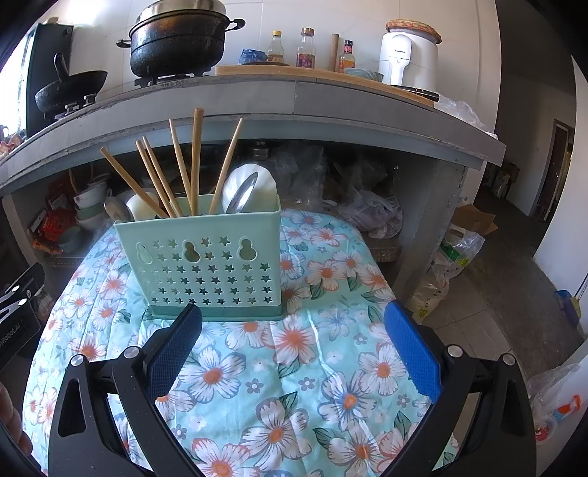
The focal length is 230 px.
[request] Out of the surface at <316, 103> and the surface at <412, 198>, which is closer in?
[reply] The surface at <316, 103>
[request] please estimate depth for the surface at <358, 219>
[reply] 63.9 centimeters
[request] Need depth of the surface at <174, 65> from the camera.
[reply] 35.9 centimeters
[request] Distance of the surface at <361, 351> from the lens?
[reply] 24.1 centimeters
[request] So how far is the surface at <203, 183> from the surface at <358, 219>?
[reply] 46.6 centimeters
